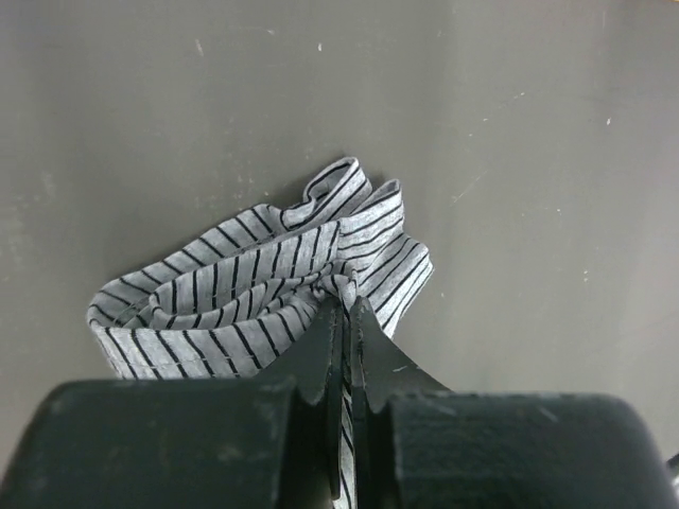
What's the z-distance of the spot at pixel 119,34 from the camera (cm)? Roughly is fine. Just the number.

10

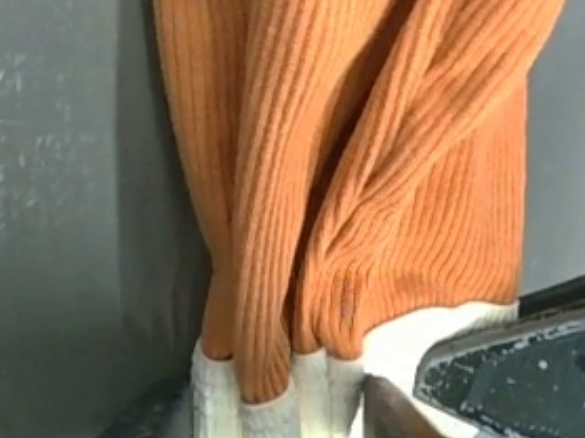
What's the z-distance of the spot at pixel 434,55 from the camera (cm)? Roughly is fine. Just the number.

13

